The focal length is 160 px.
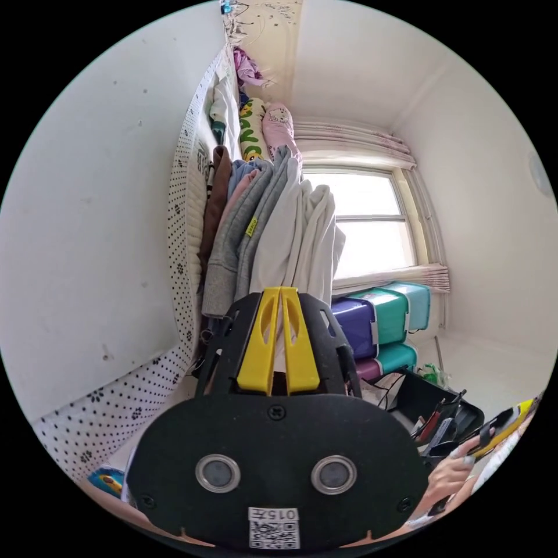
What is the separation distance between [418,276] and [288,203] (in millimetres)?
2041

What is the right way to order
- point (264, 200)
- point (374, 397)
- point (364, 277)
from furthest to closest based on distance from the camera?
point (364, 277) > point (374, 397) > point (264, 200)

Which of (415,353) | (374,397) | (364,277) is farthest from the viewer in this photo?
(364,277)

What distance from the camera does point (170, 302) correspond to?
0.504ft

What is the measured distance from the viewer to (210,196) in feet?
0.83

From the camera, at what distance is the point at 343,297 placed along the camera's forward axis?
1418mm

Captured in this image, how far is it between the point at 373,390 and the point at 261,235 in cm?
111.9

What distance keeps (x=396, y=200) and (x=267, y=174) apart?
2.67m

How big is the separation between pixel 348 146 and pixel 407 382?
8.514 ft

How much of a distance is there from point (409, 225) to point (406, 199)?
41.8 centimetres

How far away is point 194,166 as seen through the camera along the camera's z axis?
0.19 metres

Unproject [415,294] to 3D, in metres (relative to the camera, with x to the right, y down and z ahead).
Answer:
(1.076, 0.083, 1.060)

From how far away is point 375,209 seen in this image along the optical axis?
192.4 cm

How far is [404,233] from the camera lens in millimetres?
1950

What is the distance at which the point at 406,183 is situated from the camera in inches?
69.18

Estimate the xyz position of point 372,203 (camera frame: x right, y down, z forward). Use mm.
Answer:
(1264, -1128, 1926)

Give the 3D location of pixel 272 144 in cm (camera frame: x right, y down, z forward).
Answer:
(-7.1, -105.1, 96.2)

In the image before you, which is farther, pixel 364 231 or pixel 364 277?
pixel 364 231

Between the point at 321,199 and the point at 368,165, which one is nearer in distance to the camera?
the point at 321,199

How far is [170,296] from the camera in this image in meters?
0.16

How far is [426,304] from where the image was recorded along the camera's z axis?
42.13 inches

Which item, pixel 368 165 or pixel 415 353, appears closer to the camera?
pixel 415 353

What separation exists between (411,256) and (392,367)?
1799 mm
